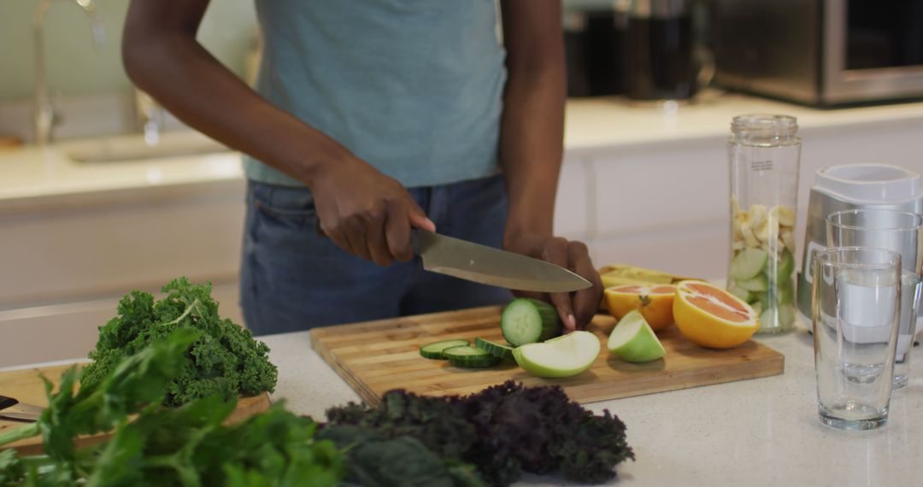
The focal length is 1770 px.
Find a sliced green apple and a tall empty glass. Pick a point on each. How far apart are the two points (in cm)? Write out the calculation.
Sliced green apple: at (560, 355), depth ≈ 159.4 cm
Tall empty glass: at (855, 334), depth ≈ 146.7 cm
Offset in the image plane ≈ 24.0 cm
Depth offset = 159.4 - 146.7 = 12.7 cm
Total distance = sqrt(offset in the image plane^2 + depth offset^2) = sqrt(24.0^2 + 12.7^2) = 27.2 cm
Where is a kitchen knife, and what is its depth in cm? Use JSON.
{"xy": [491, 265], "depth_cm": 173.5}
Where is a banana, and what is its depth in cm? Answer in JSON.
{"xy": [636, 276], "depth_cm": 183.2}
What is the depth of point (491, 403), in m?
1.392
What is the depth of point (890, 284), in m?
1.459
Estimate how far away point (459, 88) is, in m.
1.992
